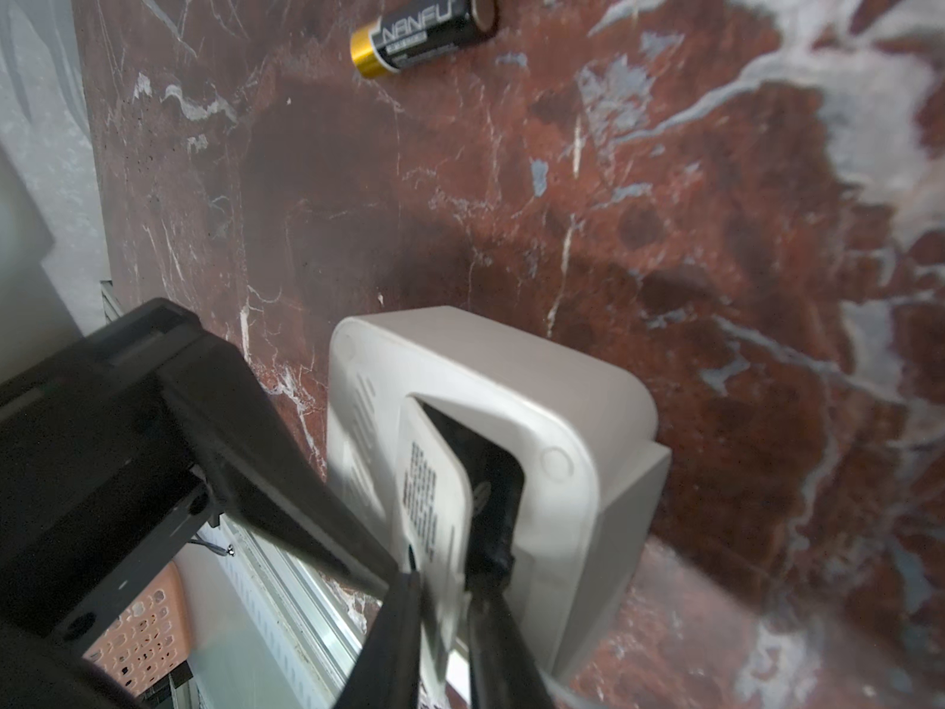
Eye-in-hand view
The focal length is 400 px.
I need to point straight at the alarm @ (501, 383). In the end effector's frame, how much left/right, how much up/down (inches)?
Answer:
The gripper should go 0.5 in right and 1.8 in up.
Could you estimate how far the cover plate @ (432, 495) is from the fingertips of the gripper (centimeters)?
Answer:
Around 2.5 cm to the cover plate @ (432, 495).
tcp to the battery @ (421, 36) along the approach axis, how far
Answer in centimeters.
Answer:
About 7.4 cm.
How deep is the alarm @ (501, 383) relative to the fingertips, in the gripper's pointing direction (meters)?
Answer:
Something like 0.010 m.
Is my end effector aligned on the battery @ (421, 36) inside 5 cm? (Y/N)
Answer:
N
